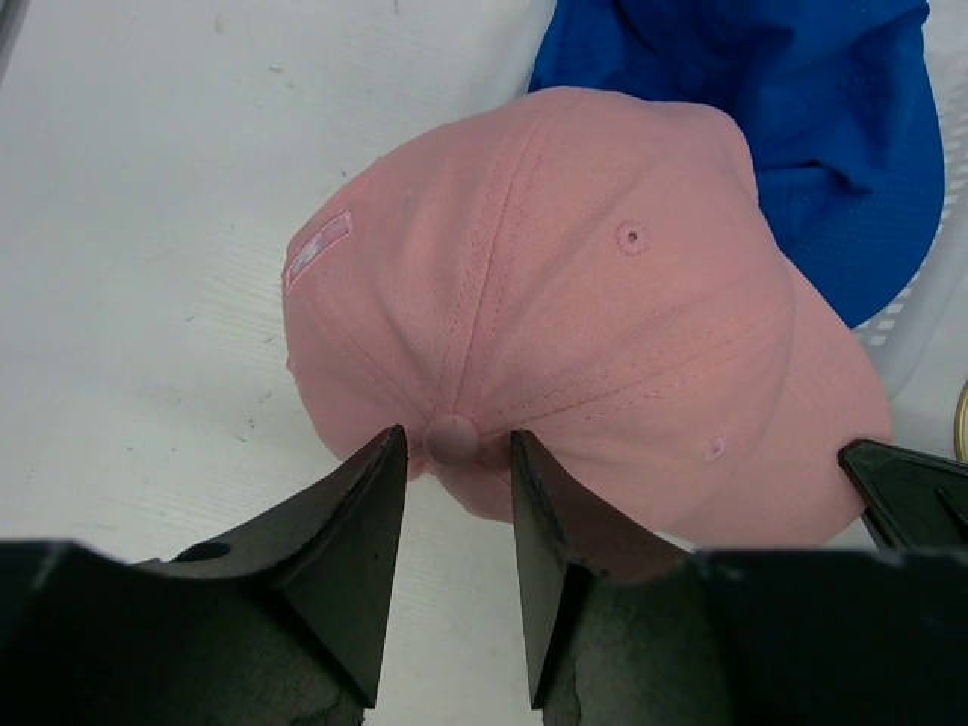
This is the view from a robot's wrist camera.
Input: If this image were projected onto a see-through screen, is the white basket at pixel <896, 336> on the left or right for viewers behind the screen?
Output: Left.
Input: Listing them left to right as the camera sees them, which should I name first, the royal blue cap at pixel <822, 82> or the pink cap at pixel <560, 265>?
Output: The pink cap.
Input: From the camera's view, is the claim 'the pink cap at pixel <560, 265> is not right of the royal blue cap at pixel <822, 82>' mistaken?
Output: No.
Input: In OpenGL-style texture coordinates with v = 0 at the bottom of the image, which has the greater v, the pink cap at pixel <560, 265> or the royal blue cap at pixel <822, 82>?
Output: The royal blue cap.
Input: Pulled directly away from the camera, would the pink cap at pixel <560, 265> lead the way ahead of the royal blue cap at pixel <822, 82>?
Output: No.
